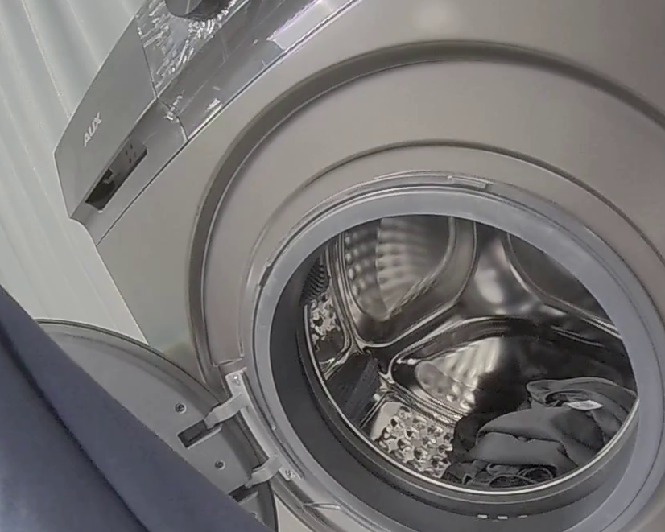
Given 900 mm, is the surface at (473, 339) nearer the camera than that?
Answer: Yes
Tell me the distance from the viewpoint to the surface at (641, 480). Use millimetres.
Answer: About 205 mm from the camera.
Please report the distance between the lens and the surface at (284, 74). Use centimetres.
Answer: 25.1 cm.
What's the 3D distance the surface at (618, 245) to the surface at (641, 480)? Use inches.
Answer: About 6.0 in, straight-line.
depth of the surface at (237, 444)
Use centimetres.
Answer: Approximately 36.9 cm.
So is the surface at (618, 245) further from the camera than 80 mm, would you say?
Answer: Yes
